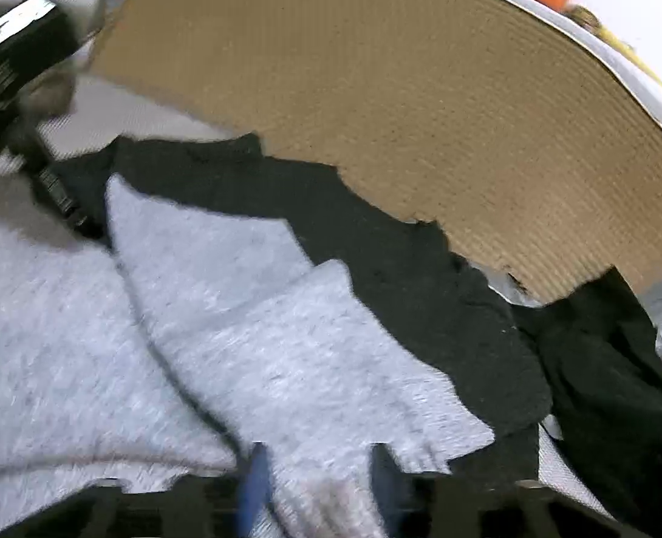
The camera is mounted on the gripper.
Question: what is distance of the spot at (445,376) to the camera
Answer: Depth: 36 cm.

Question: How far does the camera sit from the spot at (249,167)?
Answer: Roughly 59 cm from the viewpoint.

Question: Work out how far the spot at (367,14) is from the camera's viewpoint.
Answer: Close to 67 cm.

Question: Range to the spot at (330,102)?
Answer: I'd estimate 71 cm.

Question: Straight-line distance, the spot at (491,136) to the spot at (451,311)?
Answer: Around 30 cm.

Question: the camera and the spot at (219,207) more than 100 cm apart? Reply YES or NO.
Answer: NO

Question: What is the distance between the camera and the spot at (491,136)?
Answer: Roughly 62 cm from the viewpoint.

